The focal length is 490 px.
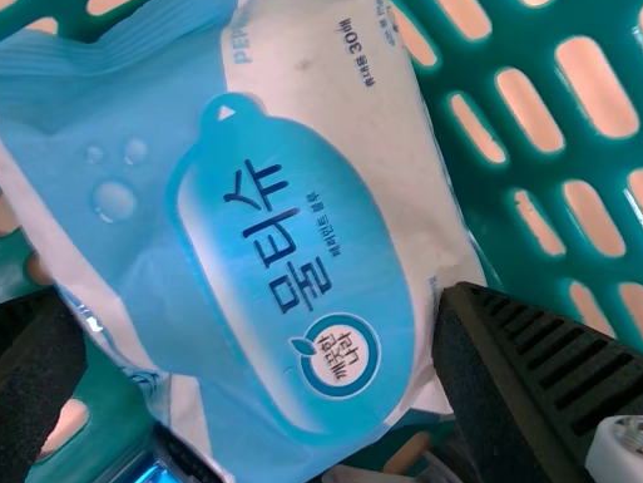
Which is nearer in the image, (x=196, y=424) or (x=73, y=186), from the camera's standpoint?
(x=73, y=186)

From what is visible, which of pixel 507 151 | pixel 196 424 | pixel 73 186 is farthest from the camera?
pixel 507 151

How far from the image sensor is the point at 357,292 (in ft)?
0.372

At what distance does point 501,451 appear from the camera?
3.17 inches

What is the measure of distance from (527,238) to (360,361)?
0.245 ft

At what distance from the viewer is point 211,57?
97mm

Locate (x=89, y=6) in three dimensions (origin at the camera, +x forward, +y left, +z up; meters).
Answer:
(0.106, 0.051, 0.052)

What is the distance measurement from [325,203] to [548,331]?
0.170ft

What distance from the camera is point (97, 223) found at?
0.096 m

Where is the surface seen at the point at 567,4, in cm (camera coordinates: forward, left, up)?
(10.0, -4.8, 4.7)

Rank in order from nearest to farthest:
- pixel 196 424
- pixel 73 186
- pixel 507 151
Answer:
pixel 73 186 < pixel 196 424 < pixel 507 151

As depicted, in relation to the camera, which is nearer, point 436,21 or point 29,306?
point 29,306

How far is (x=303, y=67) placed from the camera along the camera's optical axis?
0.332 ft

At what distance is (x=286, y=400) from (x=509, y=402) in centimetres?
5.1

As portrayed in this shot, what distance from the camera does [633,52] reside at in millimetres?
98

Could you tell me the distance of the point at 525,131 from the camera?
0.130 metres

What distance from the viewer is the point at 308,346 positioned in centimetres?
11.1

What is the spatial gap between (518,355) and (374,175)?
0.156 ft

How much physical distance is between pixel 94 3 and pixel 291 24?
44 mm

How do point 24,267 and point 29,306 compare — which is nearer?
point 29,306

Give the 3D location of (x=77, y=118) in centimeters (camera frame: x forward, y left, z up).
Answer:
(9.1, 4.7, 2.3)

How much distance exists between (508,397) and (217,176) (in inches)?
2.65

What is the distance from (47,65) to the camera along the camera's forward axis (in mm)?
98
